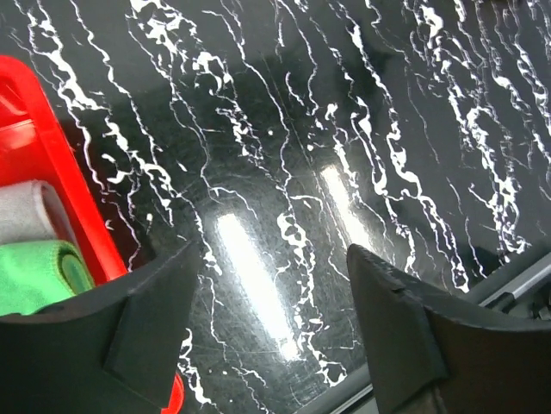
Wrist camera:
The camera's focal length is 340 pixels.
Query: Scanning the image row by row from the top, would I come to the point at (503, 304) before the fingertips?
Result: No.
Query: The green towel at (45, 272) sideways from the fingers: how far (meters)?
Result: 0.171m to the left, more or less.
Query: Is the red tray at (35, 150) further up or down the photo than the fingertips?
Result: In the photo, the red tray at (35, 150) appears further up.
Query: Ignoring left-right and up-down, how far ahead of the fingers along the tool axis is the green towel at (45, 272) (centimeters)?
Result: Estimated 4.2cm.
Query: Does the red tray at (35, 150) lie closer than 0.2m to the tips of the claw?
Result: No
